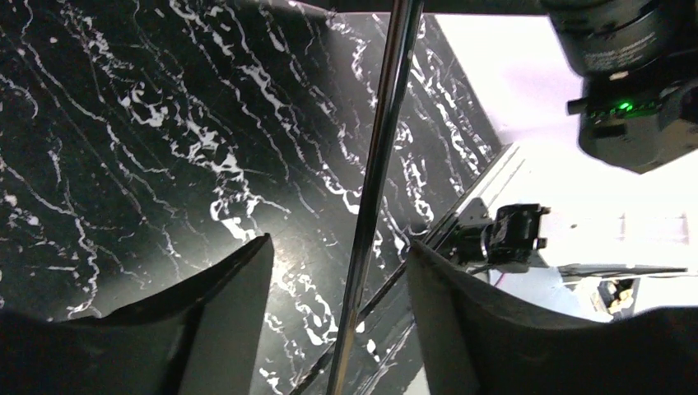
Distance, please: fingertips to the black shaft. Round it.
6 centimeters

